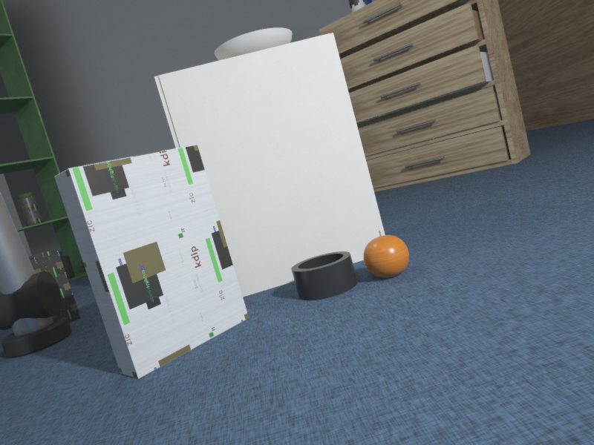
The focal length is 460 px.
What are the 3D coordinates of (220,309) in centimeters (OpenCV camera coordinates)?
(-11.2, 12.8, 68.4)

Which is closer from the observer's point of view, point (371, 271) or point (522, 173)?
point (371, 271)

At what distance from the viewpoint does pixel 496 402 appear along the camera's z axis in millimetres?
341

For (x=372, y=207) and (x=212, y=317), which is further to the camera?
(x=372, y=207)

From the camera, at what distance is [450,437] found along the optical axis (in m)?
0.317

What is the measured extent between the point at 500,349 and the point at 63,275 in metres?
0.972

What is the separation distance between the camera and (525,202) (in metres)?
1.007

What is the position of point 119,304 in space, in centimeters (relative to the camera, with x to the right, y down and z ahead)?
(-22.2, 10.3, 58.2)

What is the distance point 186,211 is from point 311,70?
0.368m

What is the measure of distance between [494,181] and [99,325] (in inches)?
46.11

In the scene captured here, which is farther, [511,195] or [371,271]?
[511,195]

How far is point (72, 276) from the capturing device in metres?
1.977

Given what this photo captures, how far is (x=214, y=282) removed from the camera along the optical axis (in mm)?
682

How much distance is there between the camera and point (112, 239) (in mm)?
584

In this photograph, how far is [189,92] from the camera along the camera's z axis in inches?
32.25

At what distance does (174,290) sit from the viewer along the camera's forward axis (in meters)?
0.635

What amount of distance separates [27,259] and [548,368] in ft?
2.961
